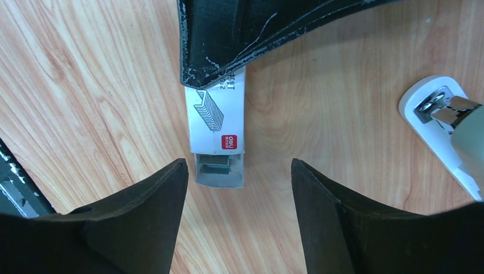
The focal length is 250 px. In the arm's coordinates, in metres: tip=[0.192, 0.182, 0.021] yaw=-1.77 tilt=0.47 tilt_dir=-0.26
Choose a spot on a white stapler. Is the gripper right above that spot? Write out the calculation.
White stapler: at (436, 120)
Going straight down, the gripper lands at: (229, 165)
Error right in the picture ≈ 0.108 m
Error up in the picture ≈ 0.033 m
Picture right, in the arm's axes = (cos(yaw), sin(yaw)) = (cos(-1.77), sin(-1.77)) = (-0.198, -0.980)
Picture up, in the arm's axes = (-sin(yaw), cos(yaw)) = (0.980, -0.198)
Move = error right × picture right + error up × picture up = 0.108 × (-0.198, -0.980) + 0.033 × (0.980, -0.198) = (0.011, -0.112) m
New position = tip + move = (0.192, 0.182) + (0.011, -0.112) = (0.203, 0.070) m
Length of the move = √(0.011² + (-0.112)²) = 0.113 m
Lined up (within 0.02 m)? 0.113 ≥ 0.02, so no
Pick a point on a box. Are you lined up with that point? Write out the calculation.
Box: at (216, 120)
Going straight down, the gripper lands at: (229, 165)
Error right in the picture ≈ -0.007 m
Error up in the picture ≈ 0.032 m
Picture right, in the arm's axes = (cos(yaw), sin(yaw)) = (cos(-1.77), sin(-1.77)) = (-0.198, -0.980)
Picture up, in the arm's axes = (-sin(yaw), cos(yaw)) = (0.980, -0.198)
Move = error right × picture right + error up × picture up = -0.007 × (-0.198, -0.980) + 0.032 × (0.980, -0.198) = (0.033, 0.001) m
New position = tip + move = (0.192, 0.182) + (0.033, 0.001) = (0.225, 0.183) m
Length of the move = √(0.033² + 0.001²) = 0.033 m
Lined up (within 0.02 m)? 0.033 ≥ 0.02, so no
